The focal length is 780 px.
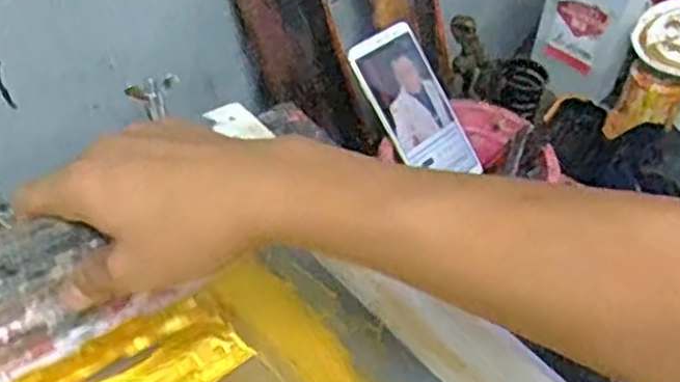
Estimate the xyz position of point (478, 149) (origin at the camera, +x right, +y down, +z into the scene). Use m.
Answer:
(0.128, -0.038, 0.712)

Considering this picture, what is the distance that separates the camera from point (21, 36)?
58.9cm

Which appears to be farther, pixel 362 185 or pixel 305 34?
pixel 305 34

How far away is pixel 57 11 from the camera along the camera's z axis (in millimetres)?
598

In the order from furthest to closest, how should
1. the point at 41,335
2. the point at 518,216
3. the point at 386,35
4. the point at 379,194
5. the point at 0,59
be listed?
the point at 386,35 → the point at 0,59 → the point at 41,335 → the point at 379,194 → the point at 518,216

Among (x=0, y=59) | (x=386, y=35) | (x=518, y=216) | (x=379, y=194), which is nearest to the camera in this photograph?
(x=518, y=216)

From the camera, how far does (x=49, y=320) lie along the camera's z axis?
406mm

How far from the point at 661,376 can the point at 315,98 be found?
1.569 ft

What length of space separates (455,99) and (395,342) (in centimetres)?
33.3

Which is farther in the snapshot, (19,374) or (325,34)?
(325,34)

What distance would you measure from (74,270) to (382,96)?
34.5 cm

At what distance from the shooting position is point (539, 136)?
2.175 feet

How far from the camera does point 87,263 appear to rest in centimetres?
39.1

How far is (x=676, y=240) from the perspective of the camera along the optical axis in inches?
10.76

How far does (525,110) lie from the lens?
83.6cm

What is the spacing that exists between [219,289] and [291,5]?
28.3 centimetres

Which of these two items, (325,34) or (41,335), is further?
(325,34)

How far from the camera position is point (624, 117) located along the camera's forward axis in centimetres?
85.4

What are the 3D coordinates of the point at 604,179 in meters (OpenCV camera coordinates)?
(0.281, -0.013, 0.809)

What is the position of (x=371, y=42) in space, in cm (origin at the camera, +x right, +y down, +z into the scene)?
(2.7, -12.9, 67.2)

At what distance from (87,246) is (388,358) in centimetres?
19.8

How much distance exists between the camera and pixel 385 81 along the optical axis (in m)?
0.670

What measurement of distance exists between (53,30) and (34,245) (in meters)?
0.283
